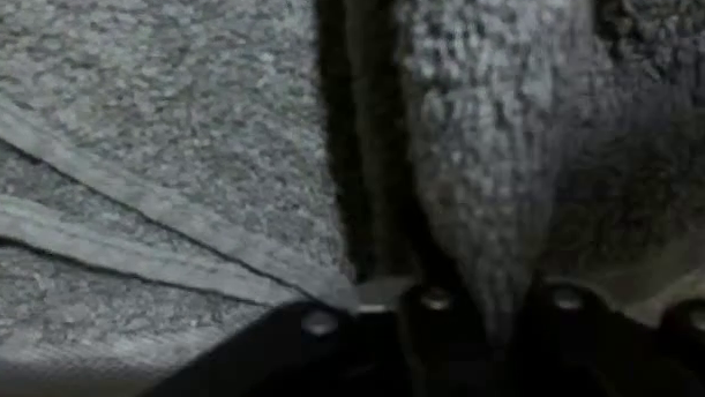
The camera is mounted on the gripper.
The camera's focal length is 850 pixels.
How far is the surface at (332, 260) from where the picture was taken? 18.5 cm
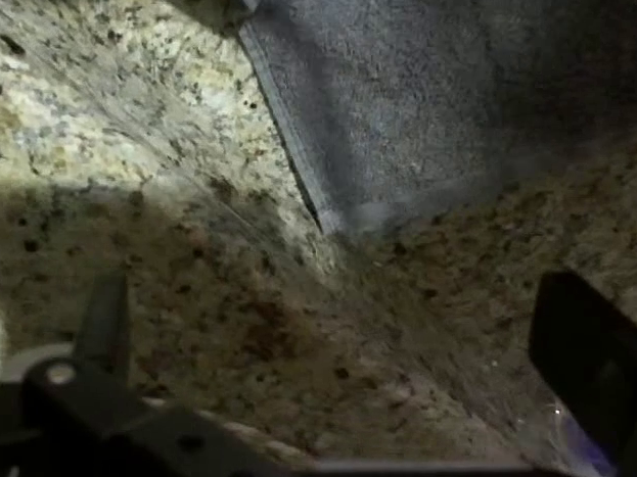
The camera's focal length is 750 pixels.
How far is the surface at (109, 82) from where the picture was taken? 34.1 cm
